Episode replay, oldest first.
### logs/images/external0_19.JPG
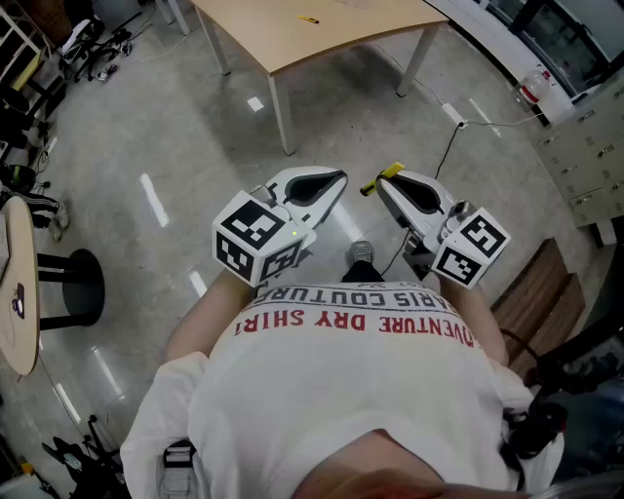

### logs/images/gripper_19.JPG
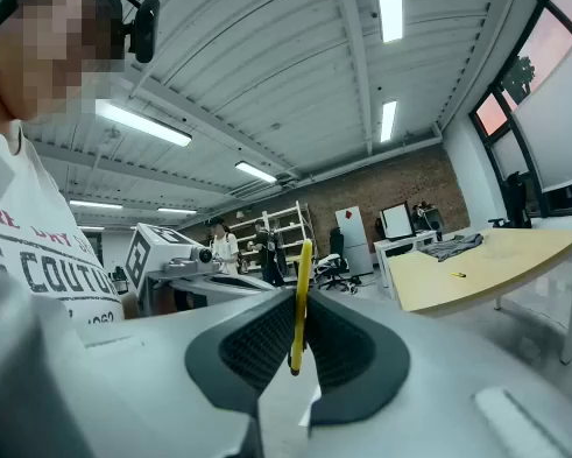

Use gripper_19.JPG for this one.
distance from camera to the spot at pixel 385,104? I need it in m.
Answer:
From the lens, the spot at pixel 385,104 is about 1.75 metres away.
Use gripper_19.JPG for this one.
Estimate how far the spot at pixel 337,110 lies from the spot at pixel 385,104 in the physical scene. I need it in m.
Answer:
The spot at pixel 385,104 and the spot at pixel 337,110 are 0.77 metres apart.
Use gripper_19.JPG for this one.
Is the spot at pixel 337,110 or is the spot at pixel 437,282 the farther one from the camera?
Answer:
Comparing the spot at pixel 337,110 with the spot at pixel 437,282, the object at greater depth is the spot at pixel 337,110.
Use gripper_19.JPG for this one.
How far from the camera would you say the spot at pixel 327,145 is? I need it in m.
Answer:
Relative to the camera, the spot at pixel 327,145 sits at a depth of 3.39 metres.
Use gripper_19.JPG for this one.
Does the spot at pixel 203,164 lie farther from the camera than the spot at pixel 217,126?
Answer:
yes
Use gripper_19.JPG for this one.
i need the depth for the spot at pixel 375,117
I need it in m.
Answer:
The depth of the spot at pixel 375,117 is 2.52 metres.
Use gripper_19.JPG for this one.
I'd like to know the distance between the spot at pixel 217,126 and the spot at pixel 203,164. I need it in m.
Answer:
A string stretched from the spot at pixel 217,126 to the spot at pixel 203,164 would measure 1.41 metres.
